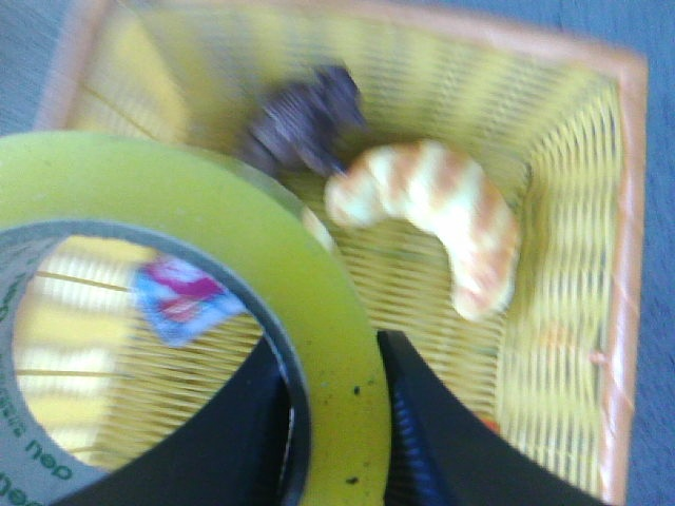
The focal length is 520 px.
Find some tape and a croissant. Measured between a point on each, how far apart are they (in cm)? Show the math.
Tape: pixel (188, 205), depth: about 8.8 cm
Croissant: pixel (425, 183), depth: about 28.2 cm
Gap in the image plane: about 7.9 cm
Depth gap = 28.2 - 8.8 = 19.4 cm
Straight-line distance = sqrt(gap in the image plane^2 + depth gap^2) = sqrt(7.9^2 + 19.4^2) = 20.9 cm
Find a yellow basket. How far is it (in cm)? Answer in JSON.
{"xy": [544, 105], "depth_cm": 29.6}
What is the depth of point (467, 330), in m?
0.309
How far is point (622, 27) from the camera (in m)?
0.341
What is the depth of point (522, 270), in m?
0.307
